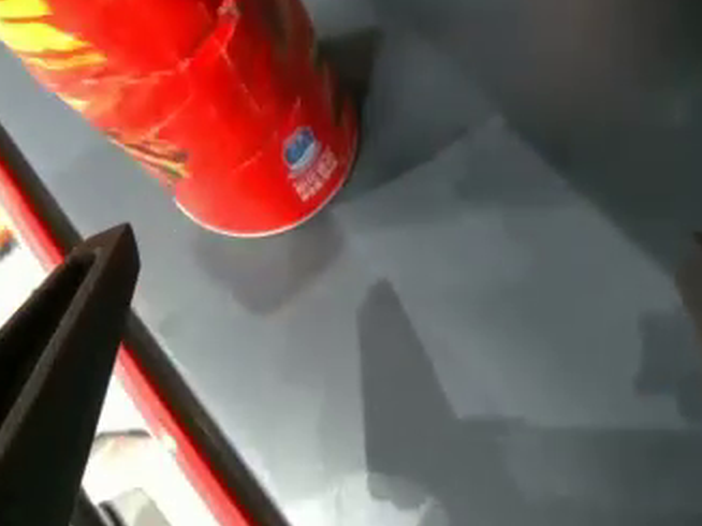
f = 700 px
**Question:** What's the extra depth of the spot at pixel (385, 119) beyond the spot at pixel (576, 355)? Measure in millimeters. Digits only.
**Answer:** 36

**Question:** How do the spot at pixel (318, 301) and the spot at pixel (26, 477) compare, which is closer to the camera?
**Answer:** spot at pixel (26, 477)

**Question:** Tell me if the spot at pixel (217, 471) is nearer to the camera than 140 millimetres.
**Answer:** no

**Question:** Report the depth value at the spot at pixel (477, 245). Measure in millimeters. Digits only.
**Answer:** 229

